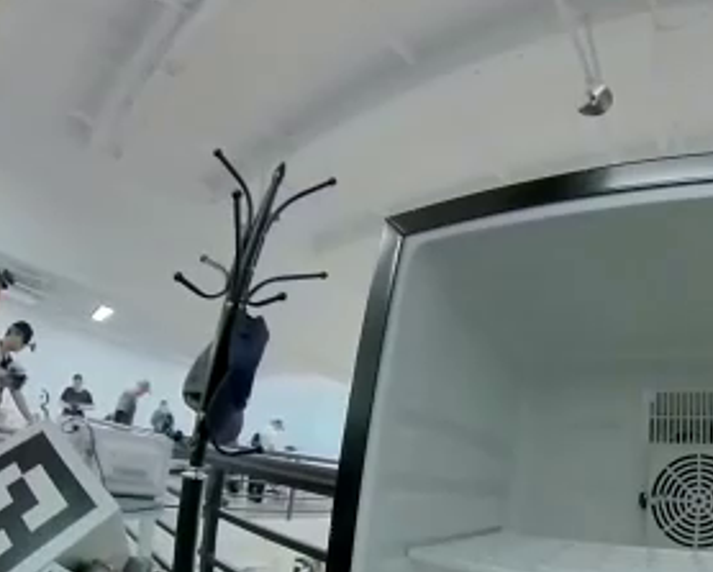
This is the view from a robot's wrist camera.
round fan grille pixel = (693, 496)
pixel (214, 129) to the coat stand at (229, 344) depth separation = 325 centimetres
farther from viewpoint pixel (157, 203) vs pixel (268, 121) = pixel (157, 203)
